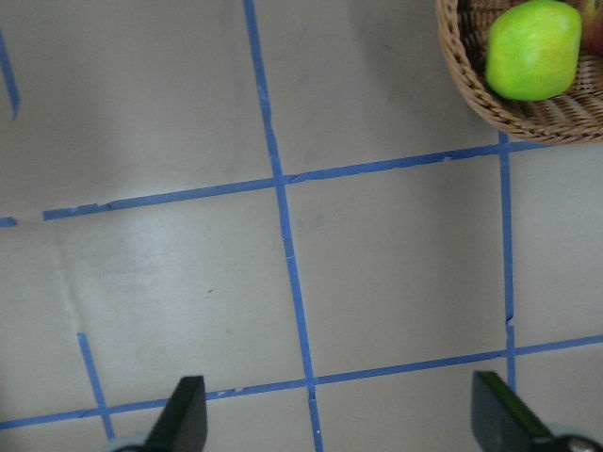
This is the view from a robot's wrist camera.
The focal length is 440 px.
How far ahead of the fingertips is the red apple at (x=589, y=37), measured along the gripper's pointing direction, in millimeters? 246
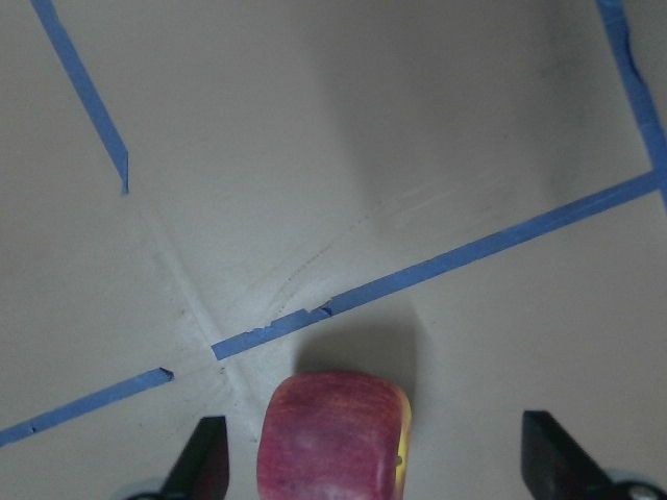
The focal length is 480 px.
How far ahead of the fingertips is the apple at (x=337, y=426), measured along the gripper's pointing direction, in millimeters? 57
